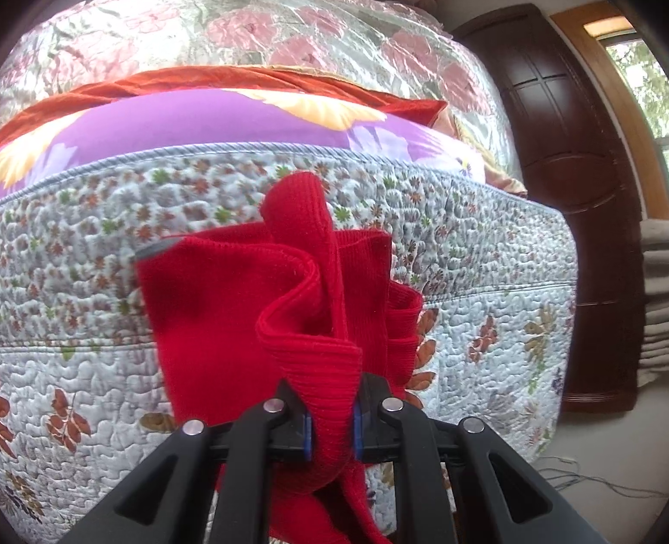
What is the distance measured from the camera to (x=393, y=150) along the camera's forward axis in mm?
239

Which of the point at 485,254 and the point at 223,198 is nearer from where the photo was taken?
the point at 223,198

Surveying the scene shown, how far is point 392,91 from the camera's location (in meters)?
0.577

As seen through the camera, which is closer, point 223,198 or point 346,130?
point 223,198

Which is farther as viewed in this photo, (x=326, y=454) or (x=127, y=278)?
(x=127, y=278)

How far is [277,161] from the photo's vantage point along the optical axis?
0.194 meters

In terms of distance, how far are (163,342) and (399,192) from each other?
24.4 cm

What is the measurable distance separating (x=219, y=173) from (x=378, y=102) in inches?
21.24

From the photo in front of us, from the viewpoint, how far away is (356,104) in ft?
0.818

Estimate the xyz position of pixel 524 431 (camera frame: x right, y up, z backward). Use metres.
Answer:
(0.439, -0.358, -0.401)

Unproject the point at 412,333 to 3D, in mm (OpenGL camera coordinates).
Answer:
(84, -66, -267)

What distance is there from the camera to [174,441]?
0.053 metres

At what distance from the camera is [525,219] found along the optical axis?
0.375 meters

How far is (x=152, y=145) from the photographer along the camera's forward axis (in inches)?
6.03

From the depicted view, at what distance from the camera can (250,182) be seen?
0.615ft

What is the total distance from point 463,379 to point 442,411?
0.060 m

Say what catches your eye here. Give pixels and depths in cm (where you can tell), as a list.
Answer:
- purple pillow (203, 122): 17.2 cm
- dark wooden headboard (569, 165)

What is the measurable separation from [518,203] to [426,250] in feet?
0.828
